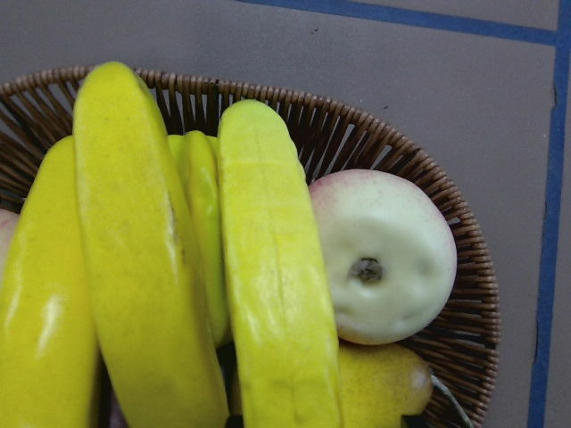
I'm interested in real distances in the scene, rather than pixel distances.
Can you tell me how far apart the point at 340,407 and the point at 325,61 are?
0.654 feet

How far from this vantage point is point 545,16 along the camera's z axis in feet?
0.856

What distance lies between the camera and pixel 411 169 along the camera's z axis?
0.692 ft

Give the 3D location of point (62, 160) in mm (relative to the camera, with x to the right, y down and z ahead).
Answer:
(-96, -22, 176)

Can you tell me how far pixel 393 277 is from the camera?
16.3cm

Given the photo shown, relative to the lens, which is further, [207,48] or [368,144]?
[207,48]

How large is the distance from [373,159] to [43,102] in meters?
0.172

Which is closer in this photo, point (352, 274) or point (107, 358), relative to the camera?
point (107, 358)

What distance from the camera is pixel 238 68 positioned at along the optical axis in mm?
252

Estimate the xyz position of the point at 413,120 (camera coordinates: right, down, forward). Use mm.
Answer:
(78, -56, 253)

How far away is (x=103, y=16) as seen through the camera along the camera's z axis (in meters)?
0.252

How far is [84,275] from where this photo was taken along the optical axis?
0.150 m

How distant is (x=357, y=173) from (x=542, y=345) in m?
0.168

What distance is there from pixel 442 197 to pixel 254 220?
11.5 centimetres

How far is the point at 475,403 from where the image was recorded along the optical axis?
202 millimetres

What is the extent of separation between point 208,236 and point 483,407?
0.159 metres

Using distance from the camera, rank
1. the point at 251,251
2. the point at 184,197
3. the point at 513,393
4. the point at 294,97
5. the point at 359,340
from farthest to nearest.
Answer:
1. the point at 513,393
2. the point at 294,97
3. the point at 359,340
4. the point at 184,197
5. the point at 251,251

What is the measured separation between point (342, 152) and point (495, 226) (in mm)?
109

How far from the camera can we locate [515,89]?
0.843 feet

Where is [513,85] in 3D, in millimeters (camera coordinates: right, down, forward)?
(142, -80, 257)

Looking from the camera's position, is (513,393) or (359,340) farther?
(513,393)

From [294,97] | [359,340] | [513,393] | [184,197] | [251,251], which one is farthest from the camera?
[513,393]

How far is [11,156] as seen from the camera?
219 mm
